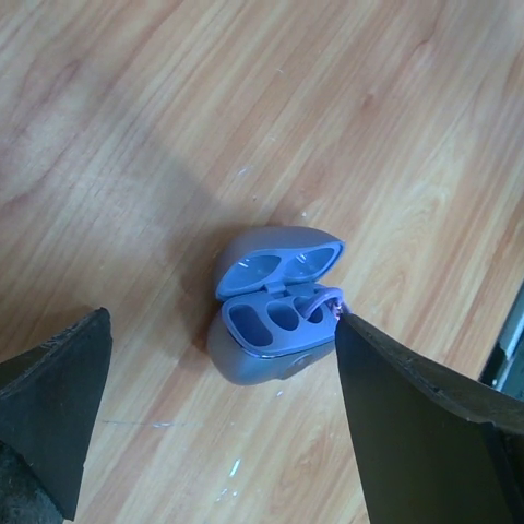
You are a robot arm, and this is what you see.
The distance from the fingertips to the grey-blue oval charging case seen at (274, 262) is 3.3 cm.
